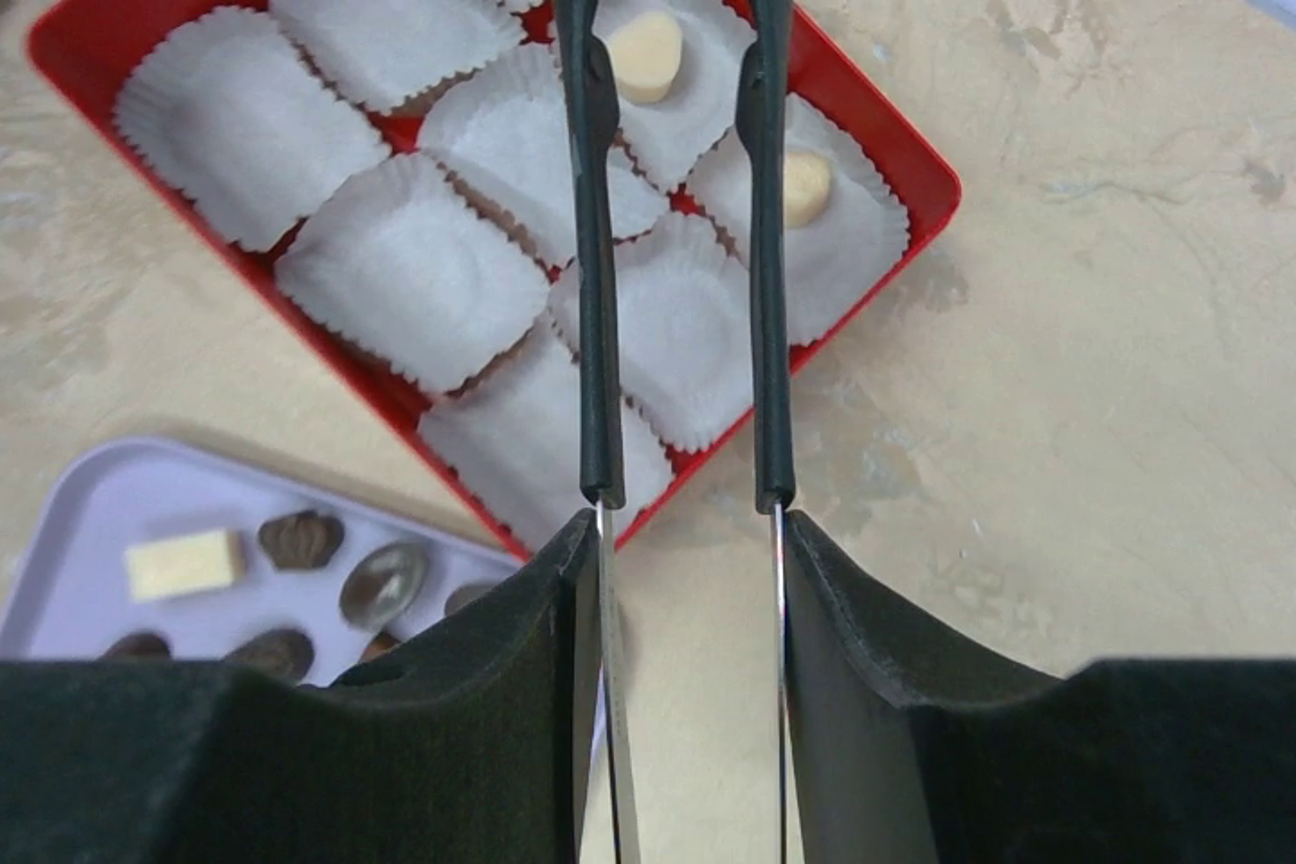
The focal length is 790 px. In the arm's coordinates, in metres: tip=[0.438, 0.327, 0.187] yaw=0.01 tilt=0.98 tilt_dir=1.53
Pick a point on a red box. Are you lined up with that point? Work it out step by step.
Red box: pixel (94, 49)
Spot straight below the gripper: (664, 517)
Gap right in the image ≈ -0.194 m
Gap up in the image ≈ 0.158 m
Image right, in the arm's axes = (cos(yaw), sin(yaw)) = (cos(0.01), sin(0.01)) = (1.000, 0.010)
Image up, in the arm's axes = (-sin(yaw), cos(yaw)) = (-0.010, 1.000)
Move = gap right × image right + gap up × image up = -0.194 × (1.000, 0.010) + 0.158 × (-0.010, 1.000) = (-0.196, 0.156) m
New position = tip + move = (0.438, 0.327) + (-0.196, 0.156) = (0.242, 0.483) m
Length of the move = √((-0.196)² + 0.156²) = 0.251 m
Lined up (within 0.02 m)? 0.251 ≥ 0.02, so no
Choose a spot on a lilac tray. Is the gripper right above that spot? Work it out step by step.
Lilac tray: pixel (148, 490)
Spot straight below the gripper: (664, 517)
Gap right in the image ≈ -0.198 m
Gap up in the image ≈ 0.011 m
Image right, in the arm's axes = (cos(yaw), sin(yaw)) = (cos(0.01), sin(0.01)) = (1.000, 0.010)
Image up, in the arm's axes = (-sin(yaw), cos(yaw)) = (-0.010, 1.000)
Move = gap right × image right + gap up × image up = -0.198 × (1.000, 0.010) + 0.011 × (-0.010, 1.000) = (-0.198, 0.009) m
New position = tip + move = (0.438, 0.327) + (-0.198, 0.009) = (0.240, 0.336) m
Length of the move = √((-0.198)² + 0.009²) = 0.198 m
Lined up (within 0.02 m)? 0.198 ≥ 0.02, so no
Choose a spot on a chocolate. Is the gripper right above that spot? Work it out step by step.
Chocolate: pixel (301, 539)
Spot straight below the gripper: (664, 517)
Gap right in the image ≈ -0.136 m
Gap up in the image ≈ -0.008 m
Image right, in the arm's axes = (cos(yaw), sin(yaw)) = (cos(0.01), sin(0.01)) = (1.000, 0.010)
Image up, in the arm's axes = (-sin(yaw), cos(yaw)) = (-0.010, 1.000)
Move = gap right × image right + gap up × image up = -0.136 × (1.000, 0.010) + (-0.008) × (-0.010, 1.000) = (-0.136, -0.009) m
New position = tip + move = (0.438, 0.327) + (-0.136, -0.009) = (0.302, 0.318) m
Length of the move = √((-0.136)² + (-0.009)²) = 0.136 m
Lined up (within 0.02 m)? 0.136 ≥ 0.02, so no
